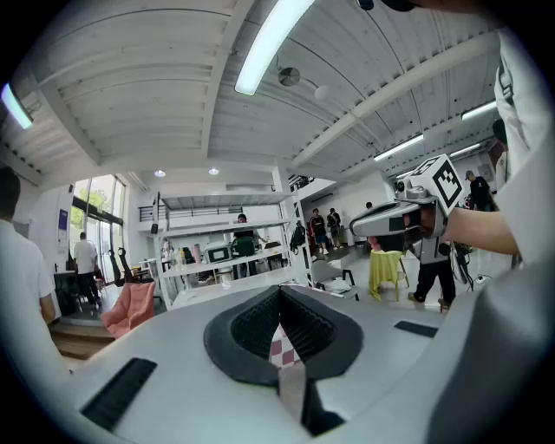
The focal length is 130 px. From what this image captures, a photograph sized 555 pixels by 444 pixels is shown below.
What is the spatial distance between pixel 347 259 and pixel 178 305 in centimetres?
383.1

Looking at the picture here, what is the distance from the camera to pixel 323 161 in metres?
3.255

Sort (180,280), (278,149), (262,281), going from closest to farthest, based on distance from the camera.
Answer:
(262,281) → (278,149) → (180,280)

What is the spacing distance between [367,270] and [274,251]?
2.452 meters

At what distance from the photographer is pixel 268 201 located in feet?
7.789

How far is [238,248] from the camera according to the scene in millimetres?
1590

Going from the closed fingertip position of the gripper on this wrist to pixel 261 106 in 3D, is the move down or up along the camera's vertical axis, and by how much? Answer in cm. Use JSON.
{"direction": "up", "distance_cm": 160.9}

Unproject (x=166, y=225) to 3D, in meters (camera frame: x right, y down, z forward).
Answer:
(-1.612, 0.057, 1.541)

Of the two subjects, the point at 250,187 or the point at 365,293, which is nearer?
the point at 365,293

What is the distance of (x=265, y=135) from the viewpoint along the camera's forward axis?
2033 millimetres

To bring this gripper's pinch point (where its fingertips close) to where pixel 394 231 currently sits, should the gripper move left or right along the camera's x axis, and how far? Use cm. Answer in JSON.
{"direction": "right", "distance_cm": 15.7}

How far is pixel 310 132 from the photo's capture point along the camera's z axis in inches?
82.04

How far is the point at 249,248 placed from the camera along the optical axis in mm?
1674

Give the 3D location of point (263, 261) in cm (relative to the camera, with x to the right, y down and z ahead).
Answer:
(-61.7, 158.1, 494.8)

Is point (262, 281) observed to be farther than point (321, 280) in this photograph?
Yes

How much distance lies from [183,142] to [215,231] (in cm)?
156.9

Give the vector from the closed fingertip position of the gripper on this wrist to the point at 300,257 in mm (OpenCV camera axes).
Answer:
(405, 658, 2328)

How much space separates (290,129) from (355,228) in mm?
2393

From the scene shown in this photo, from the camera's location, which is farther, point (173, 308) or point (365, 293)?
point (365, 293)

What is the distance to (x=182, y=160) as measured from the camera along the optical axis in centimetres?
179.2

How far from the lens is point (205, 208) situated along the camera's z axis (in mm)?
1954

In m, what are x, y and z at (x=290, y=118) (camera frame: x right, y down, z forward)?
(0.185, -1.596, 1.713)

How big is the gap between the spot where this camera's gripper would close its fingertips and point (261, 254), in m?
1.602

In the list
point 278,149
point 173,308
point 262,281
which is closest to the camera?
point 173,308

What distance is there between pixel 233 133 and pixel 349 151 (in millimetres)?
2742

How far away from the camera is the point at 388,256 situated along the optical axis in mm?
1421

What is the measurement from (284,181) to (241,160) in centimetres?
95.2
